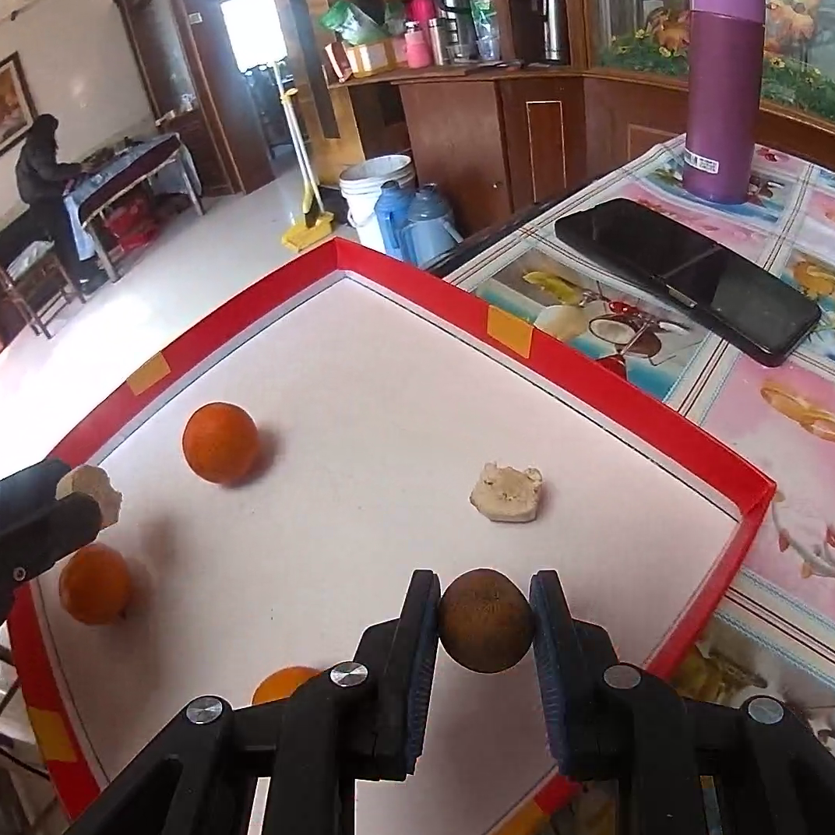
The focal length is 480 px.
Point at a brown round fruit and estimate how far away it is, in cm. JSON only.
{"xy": [484, 614], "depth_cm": 10.7}
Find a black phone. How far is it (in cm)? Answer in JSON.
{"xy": [649, 248], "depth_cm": 26.2}
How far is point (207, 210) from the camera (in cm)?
279.2
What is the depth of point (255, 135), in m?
2.641
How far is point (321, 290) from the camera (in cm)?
26.3
